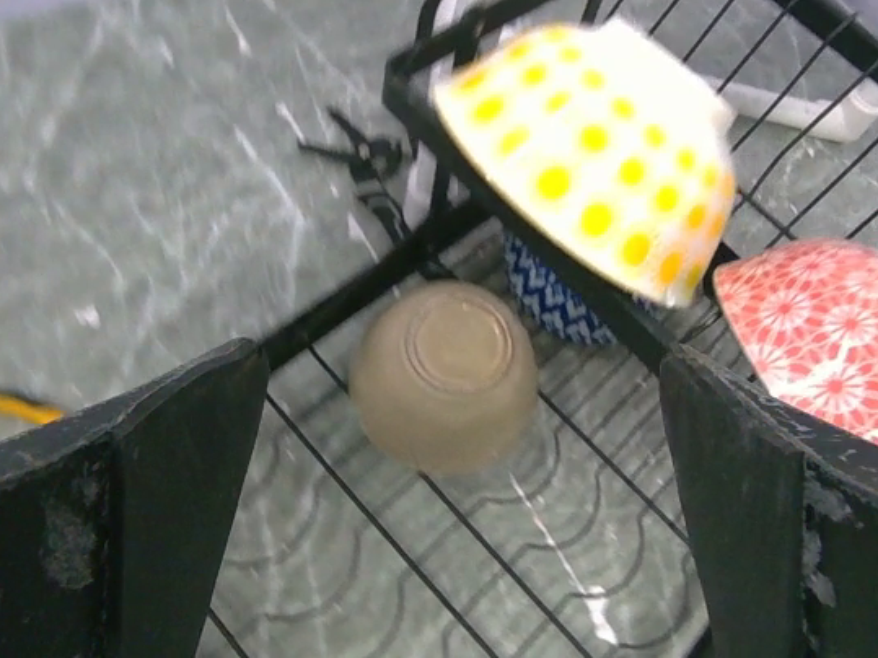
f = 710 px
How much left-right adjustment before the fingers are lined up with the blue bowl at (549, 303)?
right by 4.3 cm

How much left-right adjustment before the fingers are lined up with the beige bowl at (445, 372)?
left by 1.8 cm

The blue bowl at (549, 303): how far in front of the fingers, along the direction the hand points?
19.0 cm

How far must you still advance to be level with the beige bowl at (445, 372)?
11.3 cm

